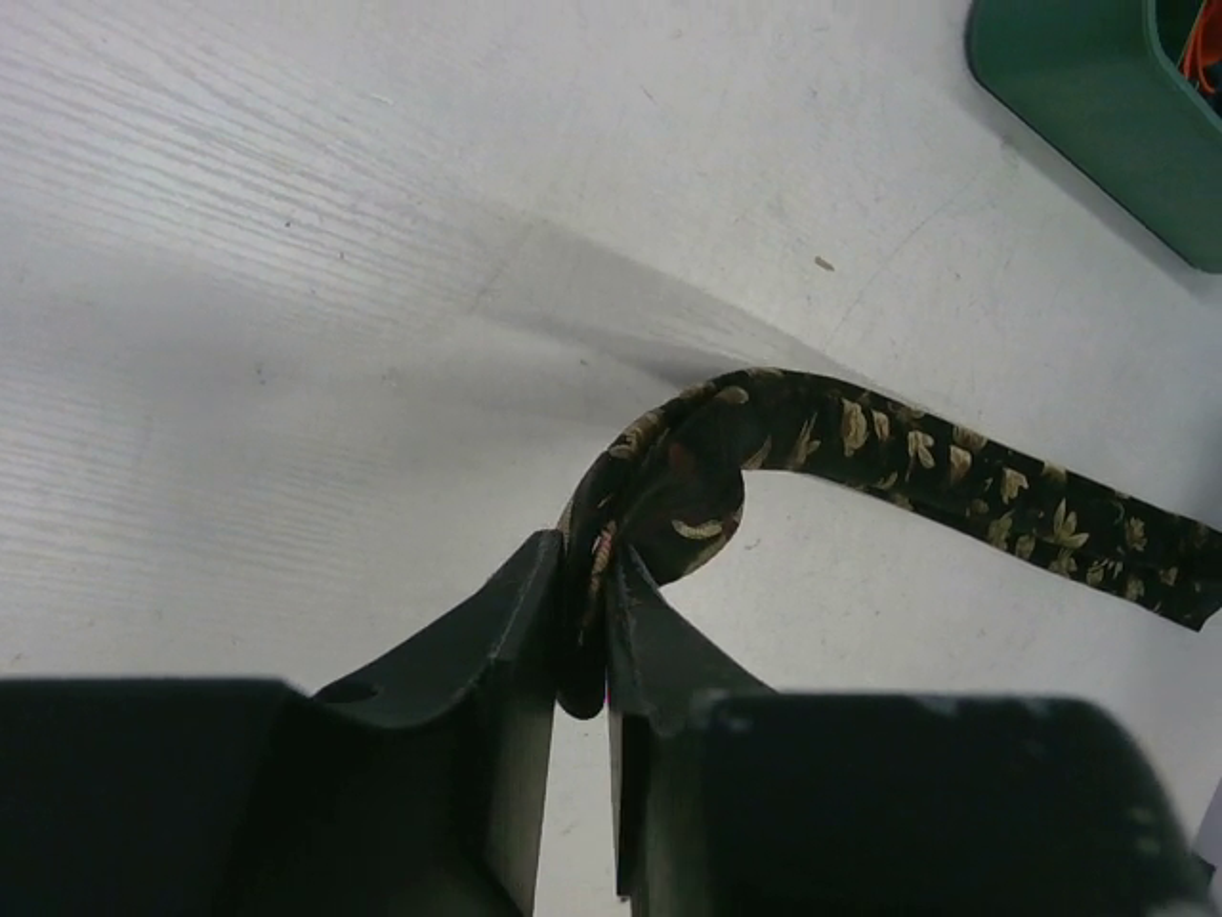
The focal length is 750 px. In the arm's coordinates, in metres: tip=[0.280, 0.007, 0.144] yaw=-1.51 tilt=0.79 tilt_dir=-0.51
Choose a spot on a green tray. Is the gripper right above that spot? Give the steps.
Green tray: at (1083, 67)
Spot straight below the gripper: (415, 434)
Gap right in the image ≈ 0.260 m
Gap up in the image ≈ 0.137 m
Image right, in the arm's axes = (cos(yaw), sin(yaw)) = (cos(-1.51), sin(-1.51)) = (0.061, -0.998)
Image up, in the arm's axes = (-sin(yaw), cos(yaw)) = (0.998, 0.061)
Move = gap right × image right + gap up × image up = 0.260 × (0.061, -0.998) + 0.137 × (0.998, 0.061) = (0.153, -0.251) m
New position = tip + move = (0.280, 0.007) + (0.153, -0.251) = (0.433, -0.244) m
Distance to move = √(0.153² + (-0.251)²) = 0.294 m
Lined up (within 0.02 m)? 0.294 ≥ 0.02, so no
